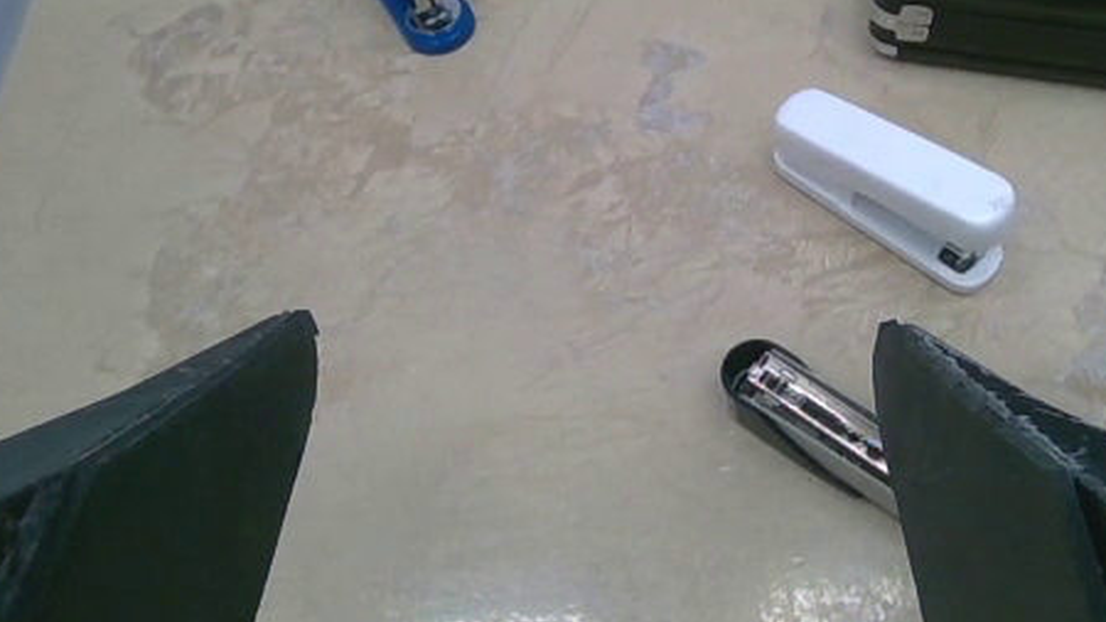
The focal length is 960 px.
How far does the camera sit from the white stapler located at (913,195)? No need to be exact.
36 cm
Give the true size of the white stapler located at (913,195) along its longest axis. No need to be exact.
10 cm
